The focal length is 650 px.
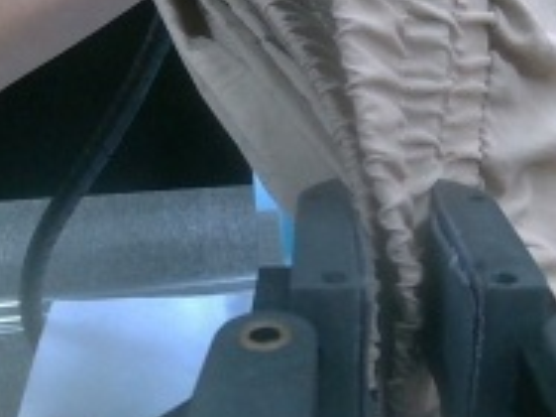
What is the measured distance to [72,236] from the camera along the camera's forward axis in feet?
4.727

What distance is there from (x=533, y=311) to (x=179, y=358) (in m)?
0.303

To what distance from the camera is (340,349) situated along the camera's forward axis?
75mm

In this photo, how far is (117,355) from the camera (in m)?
0.358

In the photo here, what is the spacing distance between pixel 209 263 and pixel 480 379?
4.284ft

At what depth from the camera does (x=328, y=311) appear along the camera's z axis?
74mm

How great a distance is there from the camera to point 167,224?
1459mm

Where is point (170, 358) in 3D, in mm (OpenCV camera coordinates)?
(-56, 81, 355)

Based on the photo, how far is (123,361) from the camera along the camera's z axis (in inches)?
13.94

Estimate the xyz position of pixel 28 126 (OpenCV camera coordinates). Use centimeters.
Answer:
(-46.2, -15.4, 124.5)

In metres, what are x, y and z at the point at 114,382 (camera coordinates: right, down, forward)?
(-0.084, 0.090, 0.344)

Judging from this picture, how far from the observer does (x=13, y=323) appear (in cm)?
127.1

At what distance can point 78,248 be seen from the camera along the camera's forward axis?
4.640 ft

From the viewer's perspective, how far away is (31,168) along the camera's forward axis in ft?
4.332
